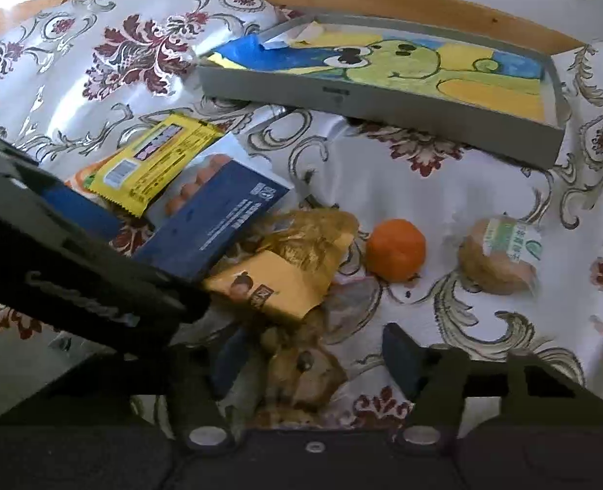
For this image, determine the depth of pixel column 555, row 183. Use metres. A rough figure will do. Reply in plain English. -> From the lens, pixel column 555, row 183 is about 0.23 m away.
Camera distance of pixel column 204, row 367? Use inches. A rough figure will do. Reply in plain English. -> The estimated depth of pixel column 204, row 367 from the camera is 3 in.
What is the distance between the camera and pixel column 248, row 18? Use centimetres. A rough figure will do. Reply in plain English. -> The camera is separated from pixel column 248, row 18 by 44 cm.
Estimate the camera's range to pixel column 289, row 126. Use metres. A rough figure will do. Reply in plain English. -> Seen from the camera, pixel column 289, row 126 lies at a depth of 0.29 m.
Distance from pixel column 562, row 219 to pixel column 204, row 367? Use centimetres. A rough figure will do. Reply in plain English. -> From pixel column 204, row 367 to pixel column 562, row 219 it is 26 cm.
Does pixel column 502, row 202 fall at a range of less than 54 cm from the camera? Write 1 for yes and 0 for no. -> 1
